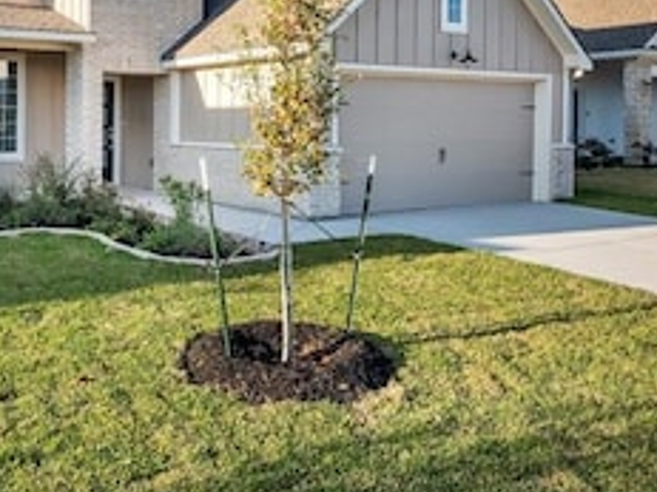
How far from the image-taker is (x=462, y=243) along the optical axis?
35.7 feet

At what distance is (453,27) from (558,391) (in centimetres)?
927

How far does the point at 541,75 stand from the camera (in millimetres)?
15450

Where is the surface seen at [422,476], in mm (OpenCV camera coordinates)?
(433, 1173, 4627)

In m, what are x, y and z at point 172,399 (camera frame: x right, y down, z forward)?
(-1.05, 0.97, 5.28)

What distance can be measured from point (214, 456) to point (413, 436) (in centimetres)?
120

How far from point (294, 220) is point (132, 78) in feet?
18.8

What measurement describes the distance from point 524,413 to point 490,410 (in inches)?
7.9

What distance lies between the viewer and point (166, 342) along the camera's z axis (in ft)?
20.6

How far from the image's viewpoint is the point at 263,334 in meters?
6.52

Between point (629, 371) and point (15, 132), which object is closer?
point (629, 371)

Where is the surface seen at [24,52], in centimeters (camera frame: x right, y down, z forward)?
(-566, -356, 1373)

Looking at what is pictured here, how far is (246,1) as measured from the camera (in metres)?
14.2

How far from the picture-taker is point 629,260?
33.8 feet

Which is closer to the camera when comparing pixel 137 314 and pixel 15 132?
pixel 137 314

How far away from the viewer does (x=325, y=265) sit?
9.02 metres

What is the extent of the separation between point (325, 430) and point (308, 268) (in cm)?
390

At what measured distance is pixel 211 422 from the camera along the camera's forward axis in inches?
198

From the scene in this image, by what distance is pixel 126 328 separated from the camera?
256 inches

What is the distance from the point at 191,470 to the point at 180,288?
345cm
